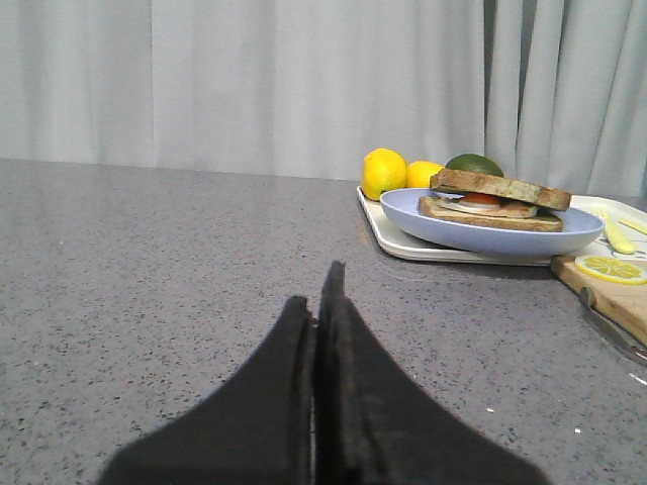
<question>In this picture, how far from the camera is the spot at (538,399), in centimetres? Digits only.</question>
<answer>28</answer>
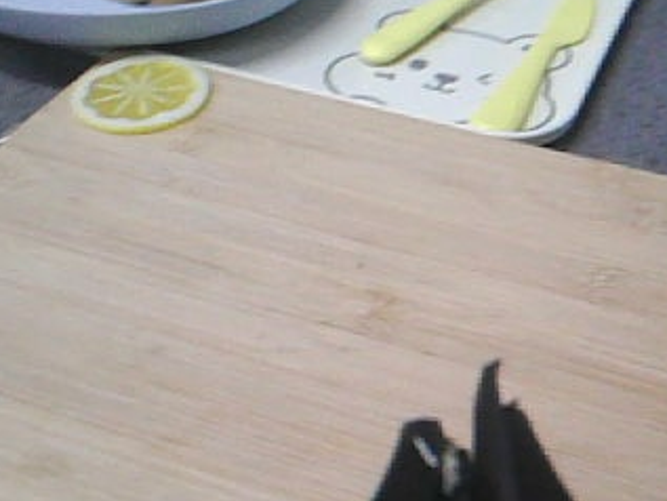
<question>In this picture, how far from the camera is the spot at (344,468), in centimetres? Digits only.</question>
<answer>32</answer>
